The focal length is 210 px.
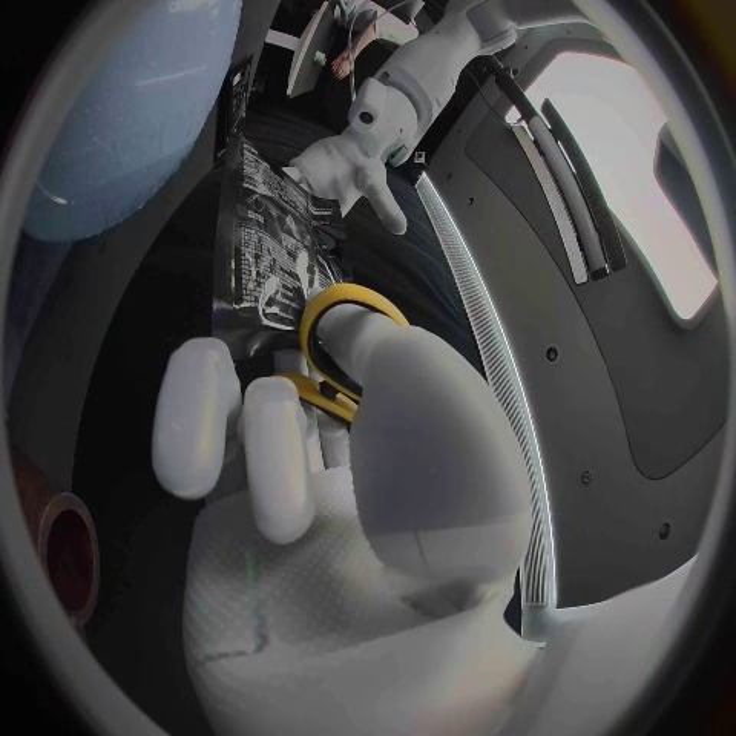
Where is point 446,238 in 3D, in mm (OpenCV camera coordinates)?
(829, -1018, 1788)

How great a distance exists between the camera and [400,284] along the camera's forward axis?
1201mm

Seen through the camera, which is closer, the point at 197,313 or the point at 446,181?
the point at 197,313

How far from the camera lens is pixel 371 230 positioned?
126.6cm

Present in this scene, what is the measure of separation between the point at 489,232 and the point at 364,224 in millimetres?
1081

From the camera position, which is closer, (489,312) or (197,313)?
(197,313)

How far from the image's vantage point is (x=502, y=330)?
1269mm

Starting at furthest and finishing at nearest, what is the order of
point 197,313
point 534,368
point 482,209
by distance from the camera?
point 482,209 → point 534,368 → point 197,313

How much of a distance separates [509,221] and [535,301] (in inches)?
23.60

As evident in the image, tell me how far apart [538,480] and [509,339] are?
0.77 meters

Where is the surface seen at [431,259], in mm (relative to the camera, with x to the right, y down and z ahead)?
(576, -720, 1585)

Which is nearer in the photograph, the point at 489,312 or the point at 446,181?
the point at 489,312

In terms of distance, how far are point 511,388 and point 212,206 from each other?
1.87m

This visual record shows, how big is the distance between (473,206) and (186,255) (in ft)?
7.08

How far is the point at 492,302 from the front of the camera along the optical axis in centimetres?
135.3

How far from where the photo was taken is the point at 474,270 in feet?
4.94

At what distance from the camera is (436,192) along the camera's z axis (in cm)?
197.7

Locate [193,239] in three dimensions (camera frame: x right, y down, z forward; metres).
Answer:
(-0.652, -0.394, 0.581)

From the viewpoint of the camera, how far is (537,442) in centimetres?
96.5

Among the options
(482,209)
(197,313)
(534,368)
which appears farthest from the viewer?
(482,209)

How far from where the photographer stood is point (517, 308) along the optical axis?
1.19 metres

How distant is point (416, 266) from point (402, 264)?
0.530 ft

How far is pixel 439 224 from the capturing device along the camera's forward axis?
1.89 meters
